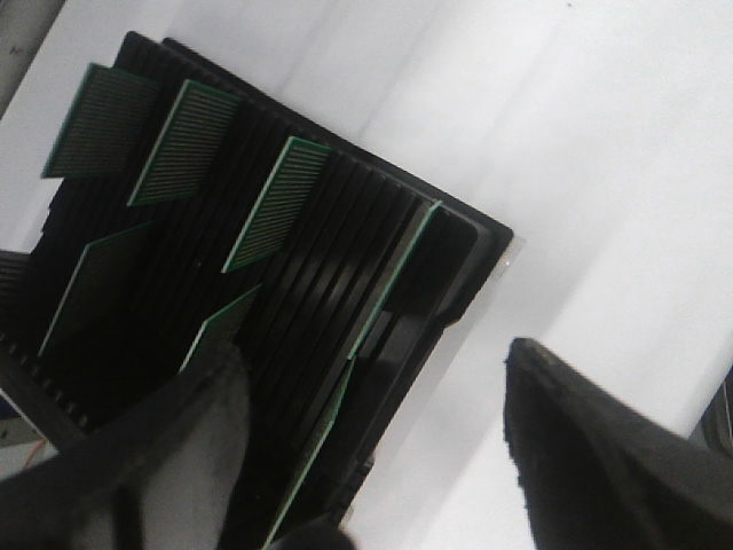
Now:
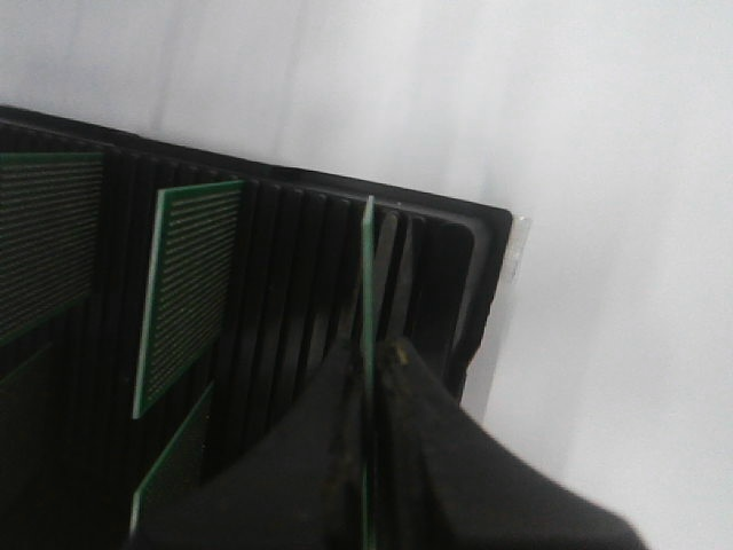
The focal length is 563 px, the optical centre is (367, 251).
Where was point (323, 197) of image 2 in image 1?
[383, 178]
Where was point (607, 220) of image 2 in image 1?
[580, 260]
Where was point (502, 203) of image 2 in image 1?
[509, 223]
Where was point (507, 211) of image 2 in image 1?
[511, 230]
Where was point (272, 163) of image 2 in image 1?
[354, 143]
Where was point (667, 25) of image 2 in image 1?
[669, 134]
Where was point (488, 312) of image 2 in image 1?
[474, 296]
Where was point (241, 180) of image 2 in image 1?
[330, 148]
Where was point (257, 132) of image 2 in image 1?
[351, 118]
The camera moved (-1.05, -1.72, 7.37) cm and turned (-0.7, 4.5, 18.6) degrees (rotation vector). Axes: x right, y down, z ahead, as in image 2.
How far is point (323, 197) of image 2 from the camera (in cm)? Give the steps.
In image 1: (383, 178)
Lens distortion: small
Without the rotation = (383, 178) rotated by (0.7, -4.5, -18.6) degrees = (314, 177)
Parallax in y = 177 - 197 = -20 px
Pixels from centre = 177 - 251 = -74 px
Depth = (focal length * move down - pixels from centre * move ahead) / parallax = (563 * (-1.72) - (-74) * 7.37) / (-20) = (-968.36 - (-545.38)) / (-20) = -422.98 / (-20) = 21.1 cm
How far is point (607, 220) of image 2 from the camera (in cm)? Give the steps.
In image 1: (580, 260)
Lens distortion: small
Without the rotation = (580, 260) rotated by (0.7, -4.5, -18.6) degrees = (523, 193)
Parallax in x = 523 - 607 = -84 px
Pixels from centre = 523 - 367 = 156 px
Depth = (focal length * move right - pixels from centre * move ahead) / parallax = (563 * (-1.05) - 156 * 7.37) / (-84) = (-591.15 - 1149.72) / (-84) = -1740.87 / (-84) = 20.7 cm
